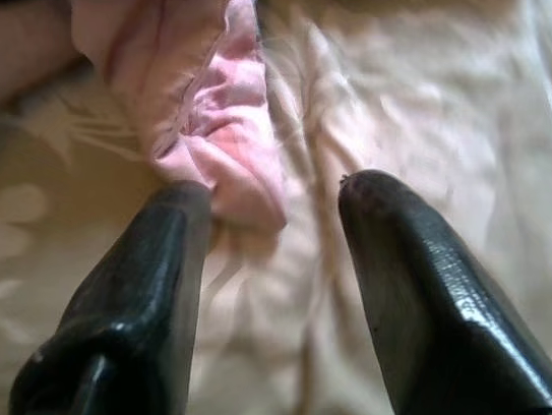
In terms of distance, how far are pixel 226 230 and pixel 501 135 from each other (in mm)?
170

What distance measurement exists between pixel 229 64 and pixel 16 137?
0.378 ft

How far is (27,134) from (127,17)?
3.21 inches

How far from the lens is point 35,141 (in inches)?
7.94

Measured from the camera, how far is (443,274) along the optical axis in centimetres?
6.2

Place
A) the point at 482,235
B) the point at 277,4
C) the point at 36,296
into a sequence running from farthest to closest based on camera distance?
the point at 277,4
the point at 482,235
the point at 36,296

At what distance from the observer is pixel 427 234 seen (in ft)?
0.222

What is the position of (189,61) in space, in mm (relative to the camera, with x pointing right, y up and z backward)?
(-38, 64, -175)

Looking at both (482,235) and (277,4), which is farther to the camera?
(277,4)

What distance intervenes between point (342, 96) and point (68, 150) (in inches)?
5.98

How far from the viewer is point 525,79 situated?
0.260 metres

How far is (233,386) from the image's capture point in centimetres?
17.2

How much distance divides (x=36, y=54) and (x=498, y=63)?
27.5 centimetres

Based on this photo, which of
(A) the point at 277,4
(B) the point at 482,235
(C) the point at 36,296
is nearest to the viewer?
(C) the point at 36,296

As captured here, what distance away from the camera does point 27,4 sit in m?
0.184

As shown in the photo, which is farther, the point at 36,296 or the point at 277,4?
the point at 277,4

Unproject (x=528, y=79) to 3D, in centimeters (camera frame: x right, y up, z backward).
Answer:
(16.2, 8.2, -26.0)

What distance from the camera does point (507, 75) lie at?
0.852 ft

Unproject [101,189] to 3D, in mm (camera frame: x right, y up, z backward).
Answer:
(-86, 9, -195)

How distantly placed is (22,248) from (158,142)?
0.262 feet

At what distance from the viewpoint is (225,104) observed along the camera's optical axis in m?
0.189

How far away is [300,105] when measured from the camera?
230 millimetres

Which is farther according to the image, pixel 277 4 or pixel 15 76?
pixel 277 4
